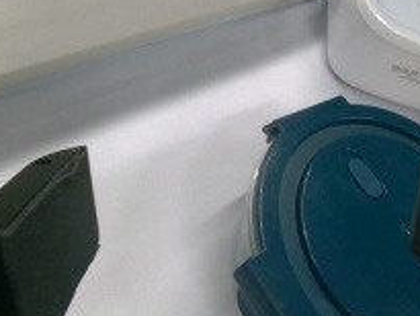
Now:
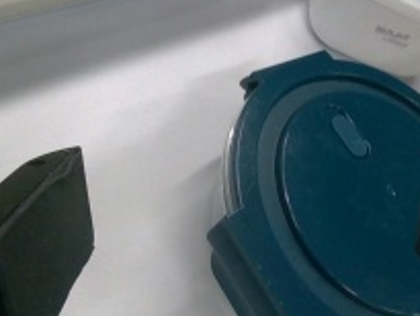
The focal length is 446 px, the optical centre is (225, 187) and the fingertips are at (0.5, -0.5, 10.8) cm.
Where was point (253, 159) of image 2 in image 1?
[274, 203]
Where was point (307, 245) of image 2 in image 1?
[326, 284]
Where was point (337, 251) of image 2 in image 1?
[354, 289]
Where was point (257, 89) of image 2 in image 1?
[277, 136]
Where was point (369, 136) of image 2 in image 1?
[385, 177]
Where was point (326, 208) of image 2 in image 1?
[344, 248]
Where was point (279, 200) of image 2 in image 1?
[300, 242]
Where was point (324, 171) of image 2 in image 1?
[341, 212]
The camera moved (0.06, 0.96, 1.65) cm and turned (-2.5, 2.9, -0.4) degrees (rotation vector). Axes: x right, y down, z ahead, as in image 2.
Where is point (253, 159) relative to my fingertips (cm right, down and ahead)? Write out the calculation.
Match in image 1: (274, 203)
Lens distortion: small
Without the rotation = (274, 203) rotated by (2.5, -2.9, 0.4) degrees = (251, 184)
Shift in y = 184 − 159 = 25 px
Pixels from centre = 184 − 187 = -3 px
Depth = (focal length × move down − pixels from centre × move ahead) ÷ shift = (446 × 0.96 − (-3) × 1.65) ÷ 25 = (428.16 − (-4.95)) ÷ 25 = 433.11 ÷ 25 = 17.3 cm
Right of the camera = (x − centre x) × depth ÷ focal length = (253 − 225) × 17.3 ÷ 446 = 1.1 cm
Down from the camera = (y − centre y) × depth ÷ focal length = (159 − 187) × 17.3 ÷ 446 = -1.1 cm
From the fingertips = (right, down, depth) − fingertips = (1.1, -1.1, 17.3) − (0.5, -0.5, 10.8) = (0.6, -0.6, 6.5) cm
Between the fingers? no
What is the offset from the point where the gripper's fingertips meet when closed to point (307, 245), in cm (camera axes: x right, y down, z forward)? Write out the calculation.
Match in image 1: (326, 284)
Lens distortion: small
Without the rotation = (326, 284) rotated by (2.5, -2.9, 0.4) degrees = (301, 264)
Shift in y = 264 − 245 = 19 px
Pixels from centre = 264 − 187 = 77 px
Depth = (focal length × move down − pixels from centre × move ahead) ÷ shift = (446 × 0.96 − 77 × 1.65) ÷ 19 = (428.16 − 127.05) ÷ 19 = 301.11 ÷ 19 = 15.8 cm
Right of the camera = (x − centre x) × depth ÷ focal length = (307 − 225) × 15.8 ÷ 446 = 2.9 cm
Down from the camera = (y − centre y) × depth ÷ focal length = (245 − 187) × 15.8 ÷ 446 = 2.1 cm
From the fingertips = (right, down, depth) − fingertips = (2.9, 2.1, 15.8) − (0.5, -0.5, 10.8) = (2.4, 2.6, 5.0) cm
Between the fingers? no
